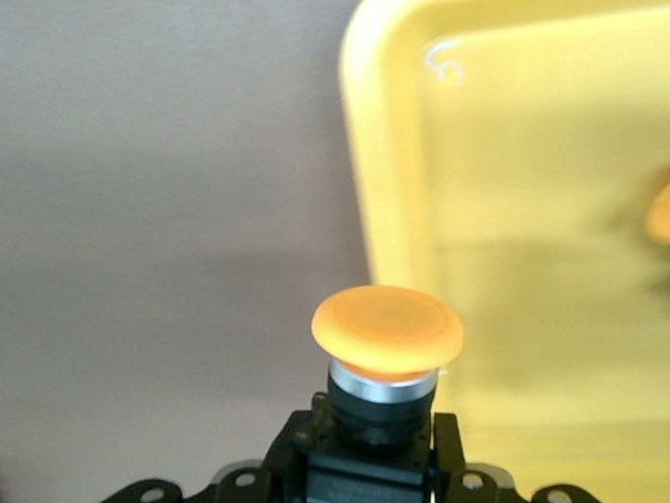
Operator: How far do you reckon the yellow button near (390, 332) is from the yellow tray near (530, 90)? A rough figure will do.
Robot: 13 cm
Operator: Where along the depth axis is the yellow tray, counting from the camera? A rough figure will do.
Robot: 20 cm
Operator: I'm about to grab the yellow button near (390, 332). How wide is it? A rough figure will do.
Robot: 4 cm
